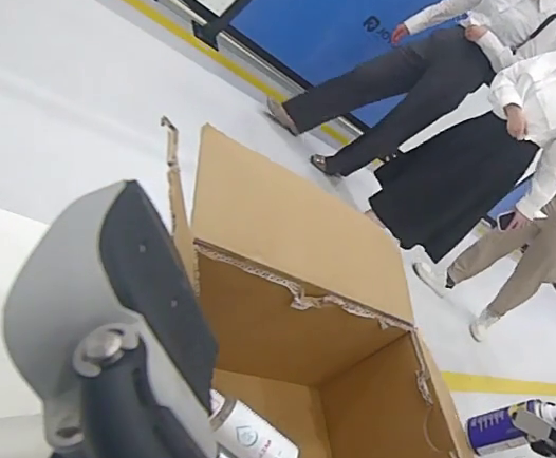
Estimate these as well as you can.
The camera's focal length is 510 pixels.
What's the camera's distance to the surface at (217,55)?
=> 99.5 inches.
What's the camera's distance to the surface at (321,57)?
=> 109.0 inches.
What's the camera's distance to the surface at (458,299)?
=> 119.2 inches.
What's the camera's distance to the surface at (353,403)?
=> 23.7 inches.
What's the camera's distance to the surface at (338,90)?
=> 97.5 inches.
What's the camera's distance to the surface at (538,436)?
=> 19.5 inches.
